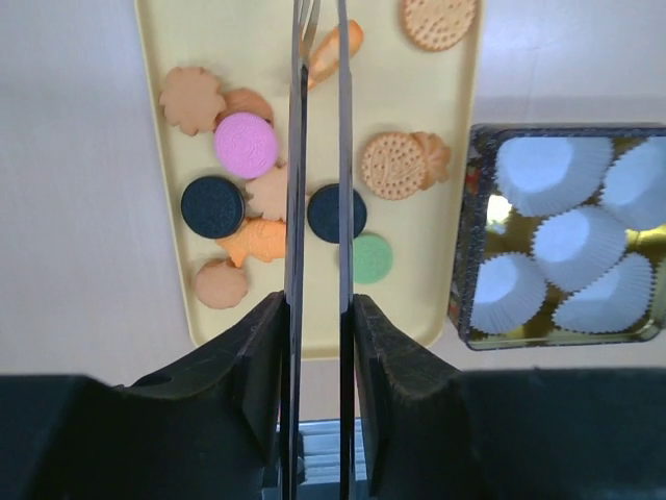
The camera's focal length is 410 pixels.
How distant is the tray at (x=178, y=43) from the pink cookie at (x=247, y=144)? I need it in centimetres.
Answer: ~7.7 cm
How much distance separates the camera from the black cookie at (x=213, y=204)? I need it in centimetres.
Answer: It's 29.1 cm away.
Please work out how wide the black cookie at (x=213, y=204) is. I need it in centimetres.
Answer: Looks like 4.7 cm.
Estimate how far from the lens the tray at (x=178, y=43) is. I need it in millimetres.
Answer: The camera is 264 mm from the tray at (x=178, y=43).
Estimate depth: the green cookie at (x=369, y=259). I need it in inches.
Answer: Around 13.1 in.
